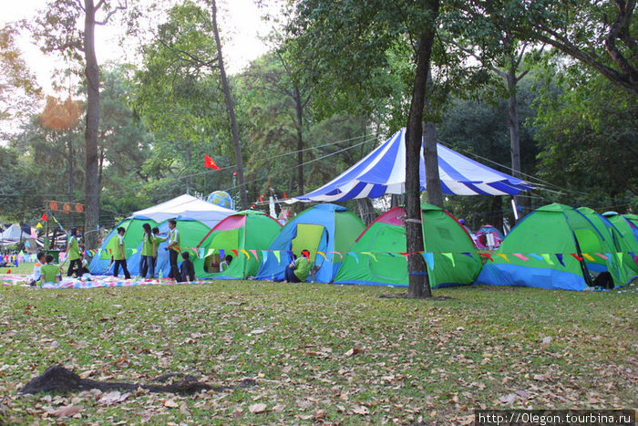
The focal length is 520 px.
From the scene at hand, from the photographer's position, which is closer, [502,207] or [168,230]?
[168,230]

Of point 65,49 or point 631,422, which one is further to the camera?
point 65,49

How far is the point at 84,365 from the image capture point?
17.5ft

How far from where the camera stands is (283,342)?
21.2 ft

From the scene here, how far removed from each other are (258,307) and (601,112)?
13.5 meters

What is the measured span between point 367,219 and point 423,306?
2589cm

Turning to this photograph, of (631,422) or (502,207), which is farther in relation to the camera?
(502,207)

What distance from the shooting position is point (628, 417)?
4172 millimetres

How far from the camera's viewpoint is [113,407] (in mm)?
4234

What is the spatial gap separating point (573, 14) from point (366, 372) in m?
11.6

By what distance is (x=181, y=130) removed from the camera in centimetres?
2373

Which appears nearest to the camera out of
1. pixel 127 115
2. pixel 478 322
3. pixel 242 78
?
pixel 478 322

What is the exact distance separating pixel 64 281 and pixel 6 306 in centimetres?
558

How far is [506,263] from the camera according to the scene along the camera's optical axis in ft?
44.5

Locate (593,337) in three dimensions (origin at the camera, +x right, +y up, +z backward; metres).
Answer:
(3.61, -1.63, -6.86)

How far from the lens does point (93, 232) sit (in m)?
17.3

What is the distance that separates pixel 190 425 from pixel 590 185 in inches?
1114

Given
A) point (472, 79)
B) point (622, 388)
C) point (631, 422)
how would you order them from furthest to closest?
point (472, 79) > point (622, 388) > point (631, 422)

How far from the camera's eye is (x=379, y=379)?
516cm

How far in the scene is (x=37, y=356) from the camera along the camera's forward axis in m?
5.59

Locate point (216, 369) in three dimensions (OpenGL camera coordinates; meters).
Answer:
(-1.06, -1.61, -5.37)

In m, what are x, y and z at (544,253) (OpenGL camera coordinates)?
(5.62, -1.00, -12.99)

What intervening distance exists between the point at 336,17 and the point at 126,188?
40019 millimetres
